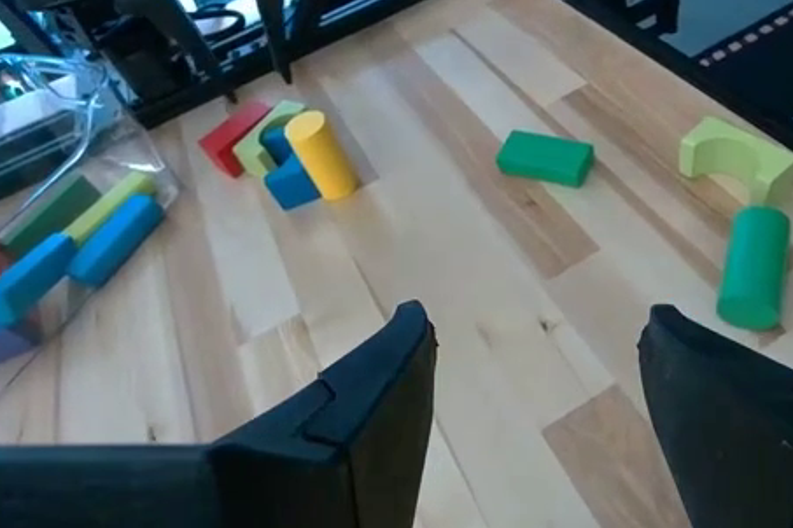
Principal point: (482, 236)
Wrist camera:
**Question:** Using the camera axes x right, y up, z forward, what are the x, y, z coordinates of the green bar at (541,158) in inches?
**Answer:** [1.5, 2.1, 14.9]

